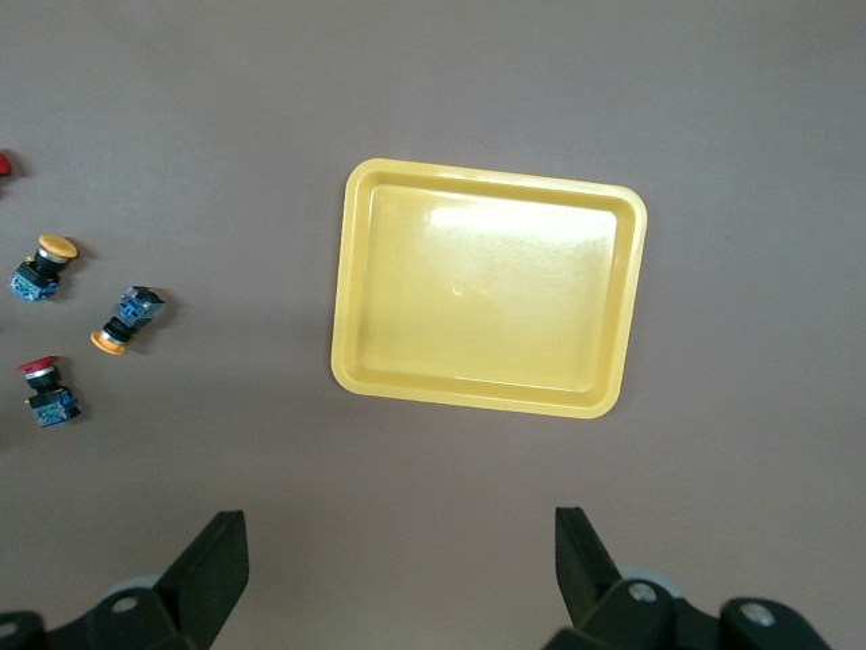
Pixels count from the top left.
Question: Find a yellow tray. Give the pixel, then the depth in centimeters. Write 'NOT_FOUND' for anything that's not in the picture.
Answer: (487, 290), 61.0 centimetres

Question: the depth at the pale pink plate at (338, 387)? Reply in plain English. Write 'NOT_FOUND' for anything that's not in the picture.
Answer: NOT_FOUND

